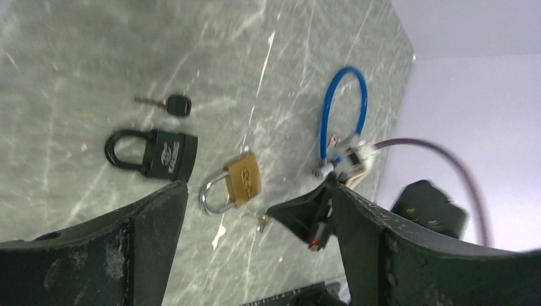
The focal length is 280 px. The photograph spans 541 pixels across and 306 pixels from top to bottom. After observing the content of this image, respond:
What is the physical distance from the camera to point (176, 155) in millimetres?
295

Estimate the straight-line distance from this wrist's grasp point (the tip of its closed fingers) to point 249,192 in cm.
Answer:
25.7

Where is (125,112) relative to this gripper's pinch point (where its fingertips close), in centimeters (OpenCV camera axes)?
(-13.9, -6.0, 12.6)

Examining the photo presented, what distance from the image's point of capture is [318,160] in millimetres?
557

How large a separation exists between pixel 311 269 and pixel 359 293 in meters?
0.560

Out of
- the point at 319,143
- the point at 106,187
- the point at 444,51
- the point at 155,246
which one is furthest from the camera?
the point at 444,51

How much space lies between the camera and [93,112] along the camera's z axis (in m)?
0.255

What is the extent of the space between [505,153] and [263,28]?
0.736 metres

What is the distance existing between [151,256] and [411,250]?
0.091m

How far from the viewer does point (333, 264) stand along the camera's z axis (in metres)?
0.703

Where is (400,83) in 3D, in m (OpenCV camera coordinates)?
(0.392, -0.213, 0.823)

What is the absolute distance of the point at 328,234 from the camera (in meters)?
0.361

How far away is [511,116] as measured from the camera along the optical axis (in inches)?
28.67

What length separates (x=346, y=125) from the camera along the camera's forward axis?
2.027ft

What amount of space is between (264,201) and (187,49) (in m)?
0.259

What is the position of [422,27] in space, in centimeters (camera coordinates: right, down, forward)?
(41.5, -34.5, 74.1)

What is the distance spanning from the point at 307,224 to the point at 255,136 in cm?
14.9

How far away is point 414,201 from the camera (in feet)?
0.946

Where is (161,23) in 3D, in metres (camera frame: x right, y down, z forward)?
(-0.113, -0.136, 0.285)

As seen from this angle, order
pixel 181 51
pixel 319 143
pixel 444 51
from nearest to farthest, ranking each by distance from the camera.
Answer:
pixel 181 51, pixel 319 143, pixel 444 51

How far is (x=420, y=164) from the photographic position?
0.841 metres

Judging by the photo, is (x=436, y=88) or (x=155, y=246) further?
(x=436, y=88)

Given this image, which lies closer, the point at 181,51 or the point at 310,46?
the point at 181,51

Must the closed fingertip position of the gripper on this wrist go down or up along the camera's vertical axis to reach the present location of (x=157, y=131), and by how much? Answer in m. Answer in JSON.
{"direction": "up", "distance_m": 0.041}

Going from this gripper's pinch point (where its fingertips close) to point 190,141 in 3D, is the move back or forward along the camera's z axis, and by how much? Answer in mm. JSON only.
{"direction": "forward", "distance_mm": 155}

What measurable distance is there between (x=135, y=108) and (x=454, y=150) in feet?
2.783

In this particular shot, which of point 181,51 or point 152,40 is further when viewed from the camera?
point 181,51
